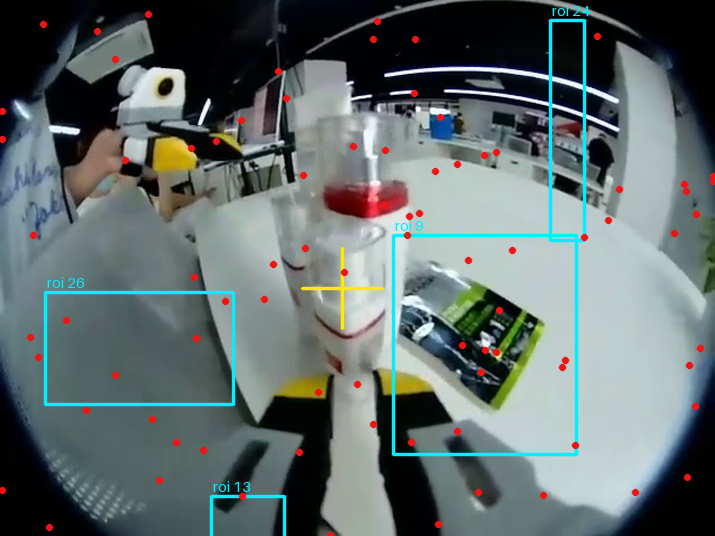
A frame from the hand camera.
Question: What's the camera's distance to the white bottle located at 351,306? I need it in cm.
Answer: 8.5

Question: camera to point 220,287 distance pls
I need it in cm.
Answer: 25.7

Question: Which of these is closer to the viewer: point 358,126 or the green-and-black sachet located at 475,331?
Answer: point 358,126

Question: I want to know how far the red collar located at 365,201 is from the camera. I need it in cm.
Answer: 10.2

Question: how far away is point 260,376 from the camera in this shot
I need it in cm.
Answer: 15.8

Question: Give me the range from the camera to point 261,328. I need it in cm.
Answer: 20.2

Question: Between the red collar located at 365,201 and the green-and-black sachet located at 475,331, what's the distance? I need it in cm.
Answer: 15.4

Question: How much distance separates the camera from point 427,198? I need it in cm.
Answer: 48.9

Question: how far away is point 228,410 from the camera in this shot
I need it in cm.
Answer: 13.3

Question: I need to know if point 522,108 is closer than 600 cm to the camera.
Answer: Yep

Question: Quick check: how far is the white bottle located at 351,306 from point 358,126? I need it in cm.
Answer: 7.8

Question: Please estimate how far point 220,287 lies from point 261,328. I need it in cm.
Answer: 10.2

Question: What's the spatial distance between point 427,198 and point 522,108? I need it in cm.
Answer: 549.0

